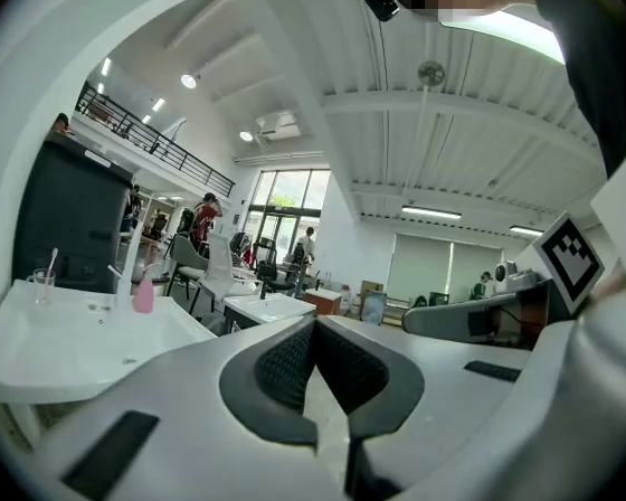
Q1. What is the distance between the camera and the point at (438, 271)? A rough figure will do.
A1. 4.3 m

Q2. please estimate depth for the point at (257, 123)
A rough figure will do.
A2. 5.3 m

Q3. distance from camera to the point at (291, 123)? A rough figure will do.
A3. 5.0 m

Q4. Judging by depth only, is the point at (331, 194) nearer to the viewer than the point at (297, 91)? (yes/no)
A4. No

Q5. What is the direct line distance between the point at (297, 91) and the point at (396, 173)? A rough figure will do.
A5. 2.1 m

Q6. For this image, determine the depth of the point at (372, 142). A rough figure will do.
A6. 2.0 m

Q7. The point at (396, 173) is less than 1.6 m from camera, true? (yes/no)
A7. No

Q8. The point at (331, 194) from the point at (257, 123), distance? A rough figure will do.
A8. 4.0 m

